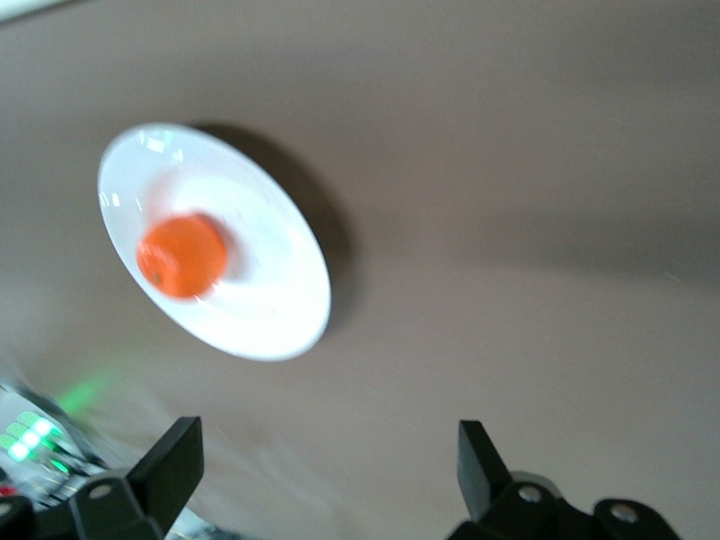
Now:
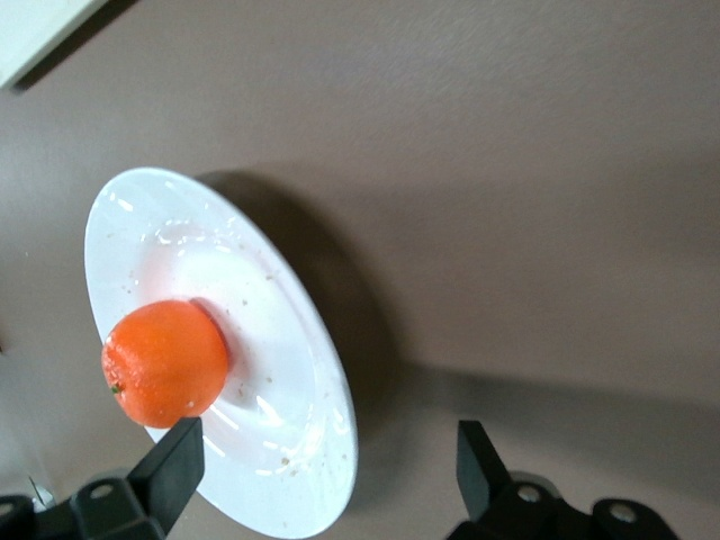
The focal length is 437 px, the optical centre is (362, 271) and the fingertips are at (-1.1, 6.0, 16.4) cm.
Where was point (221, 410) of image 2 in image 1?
[222, 284]
